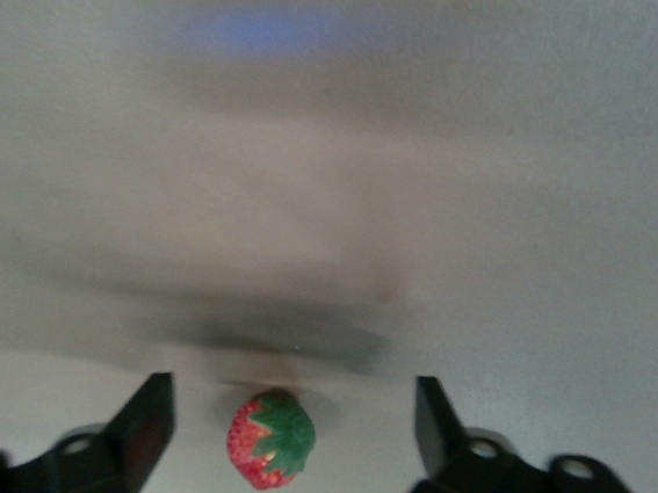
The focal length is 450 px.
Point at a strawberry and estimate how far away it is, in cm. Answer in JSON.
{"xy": [272, 432], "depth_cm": 16.0}
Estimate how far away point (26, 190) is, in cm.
12.7
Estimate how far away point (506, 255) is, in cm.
13.8
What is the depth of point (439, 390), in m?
0.137
